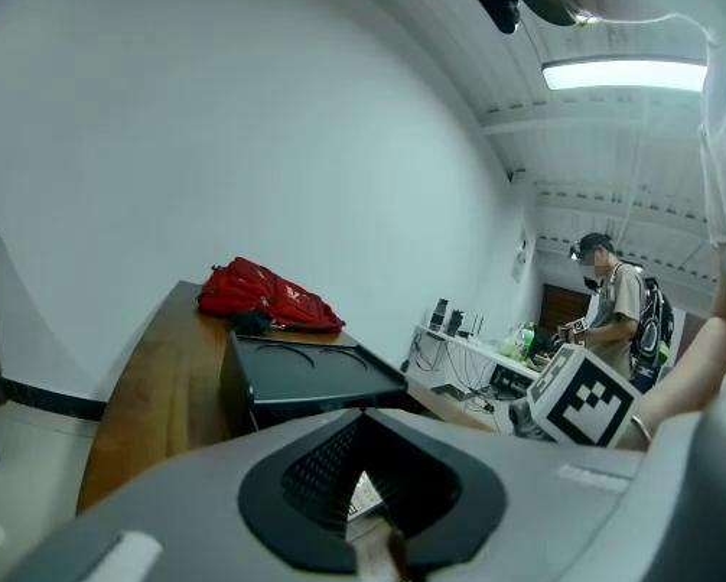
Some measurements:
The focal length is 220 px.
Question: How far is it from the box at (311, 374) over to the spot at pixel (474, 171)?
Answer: 218 centimetres

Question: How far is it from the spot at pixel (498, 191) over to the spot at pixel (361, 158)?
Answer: 191 centimetres

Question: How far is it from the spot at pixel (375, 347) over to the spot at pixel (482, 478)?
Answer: 142 centimetres

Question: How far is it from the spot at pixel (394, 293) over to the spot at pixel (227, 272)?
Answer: 101 centimetres

